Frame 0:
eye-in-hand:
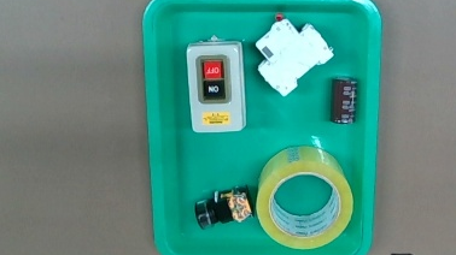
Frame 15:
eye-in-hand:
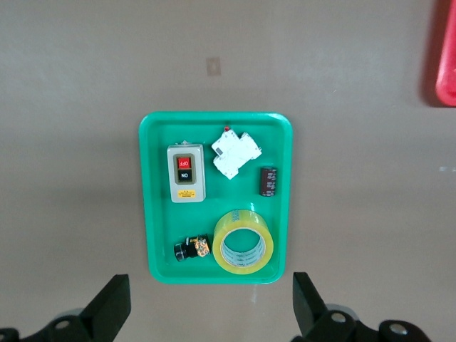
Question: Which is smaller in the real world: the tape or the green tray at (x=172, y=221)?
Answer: tape

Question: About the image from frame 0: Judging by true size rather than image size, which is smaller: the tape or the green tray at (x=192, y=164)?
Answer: tape

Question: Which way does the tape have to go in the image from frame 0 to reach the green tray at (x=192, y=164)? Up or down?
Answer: up

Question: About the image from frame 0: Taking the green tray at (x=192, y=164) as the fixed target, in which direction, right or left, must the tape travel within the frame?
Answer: left

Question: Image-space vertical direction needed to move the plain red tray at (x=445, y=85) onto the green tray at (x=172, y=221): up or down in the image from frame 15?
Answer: down

